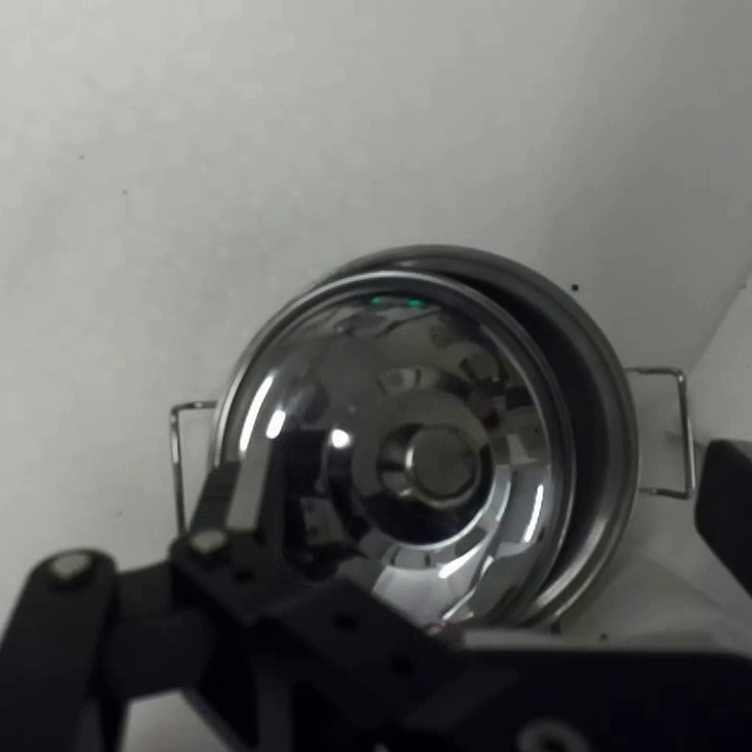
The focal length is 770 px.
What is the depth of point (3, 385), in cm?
21.4
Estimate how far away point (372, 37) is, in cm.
21.9
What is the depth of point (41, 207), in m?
0.214
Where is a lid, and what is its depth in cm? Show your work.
Location: (391, 374)
Opposite edges: (247, 353), (566, 519)
Span in the image = sqrt((566 - 247)**2 + (519 - 353)**2) = 360 px
True span ~ 8.9 cm
Depth = focal length * true span / span in the image = 770 * 8.9 / 360 = 19.0 cm
